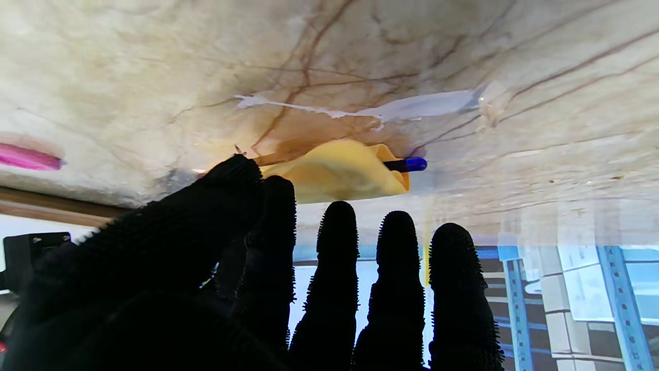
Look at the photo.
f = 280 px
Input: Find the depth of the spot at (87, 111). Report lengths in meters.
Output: roughly 0.120 m
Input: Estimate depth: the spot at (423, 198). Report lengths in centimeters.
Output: roughly 20.4 cm
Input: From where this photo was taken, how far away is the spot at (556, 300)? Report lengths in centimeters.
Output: roughly 34.0 cm
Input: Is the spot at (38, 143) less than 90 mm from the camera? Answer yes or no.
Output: no
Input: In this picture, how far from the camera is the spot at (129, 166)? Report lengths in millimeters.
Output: roughly 190 mm
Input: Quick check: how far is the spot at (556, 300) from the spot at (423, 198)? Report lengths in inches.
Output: roughly 11.1 in
